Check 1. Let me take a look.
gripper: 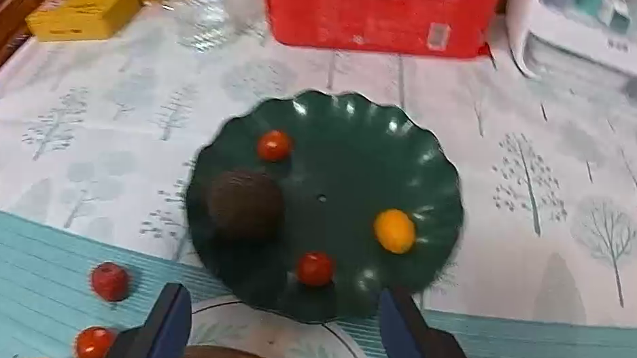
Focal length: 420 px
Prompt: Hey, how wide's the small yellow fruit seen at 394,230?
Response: Roughly 3.4 centimetres

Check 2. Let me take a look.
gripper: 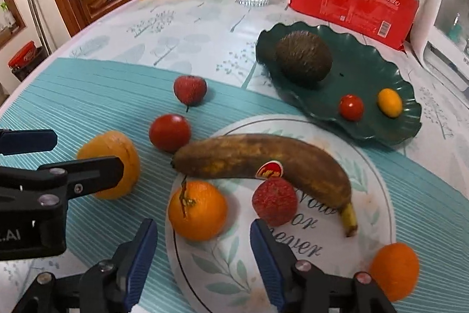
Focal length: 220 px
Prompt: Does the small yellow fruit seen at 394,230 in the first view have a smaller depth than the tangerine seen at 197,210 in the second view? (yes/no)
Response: No

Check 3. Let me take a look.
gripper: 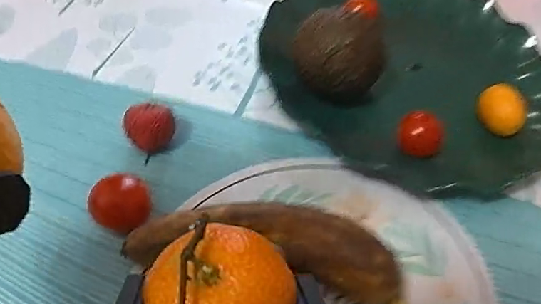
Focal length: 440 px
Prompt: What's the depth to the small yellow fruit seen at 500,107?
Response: Roughly 24.6 centimetres

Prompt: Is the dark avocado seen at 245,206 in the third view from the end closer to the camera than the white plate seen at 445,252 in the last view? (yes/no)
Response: No

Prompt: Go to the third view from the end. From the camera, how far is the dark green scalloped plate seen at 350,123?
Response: Roughly 41.8 centimetres

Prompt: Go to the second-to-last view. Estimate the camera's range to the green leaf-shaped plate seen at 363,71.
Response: Roughly 23.3 centimetres

